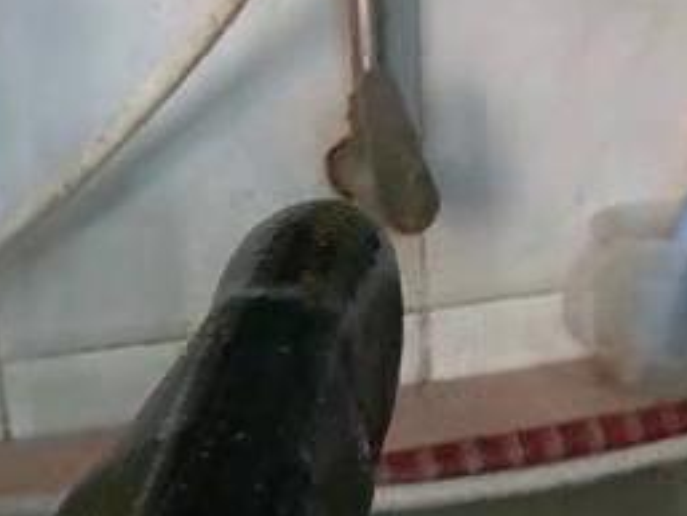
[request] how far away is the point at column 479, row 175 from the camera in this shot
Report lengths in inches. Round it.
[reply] 20 inches
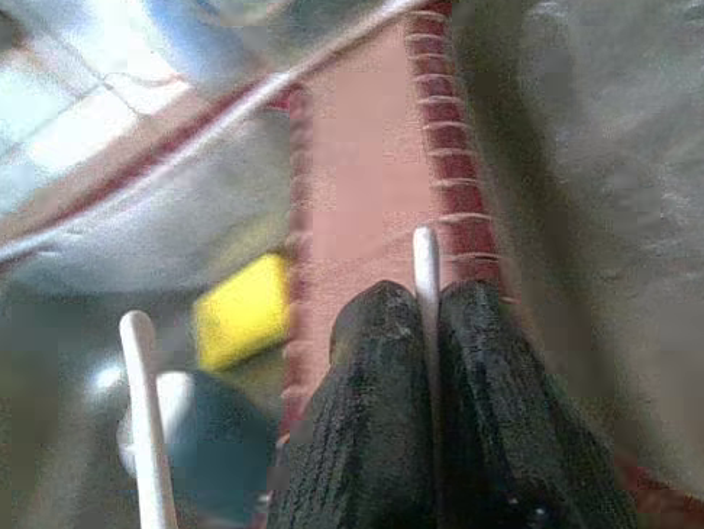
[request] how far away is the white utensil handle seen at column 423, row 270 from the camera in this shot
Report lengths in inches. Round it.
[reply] 4 inches
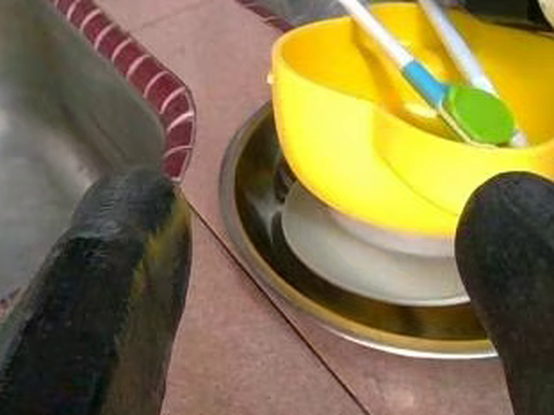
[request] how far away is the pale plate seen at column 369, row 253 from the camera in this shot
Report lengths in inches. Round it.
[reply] 9 inches
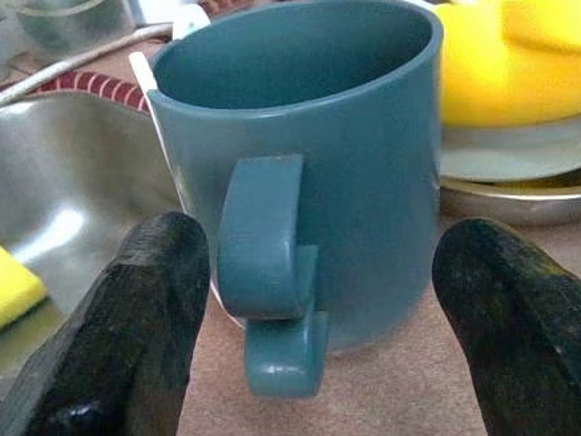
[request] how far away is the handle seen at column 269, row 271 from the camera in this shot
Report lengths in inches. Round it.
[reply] 4 inches
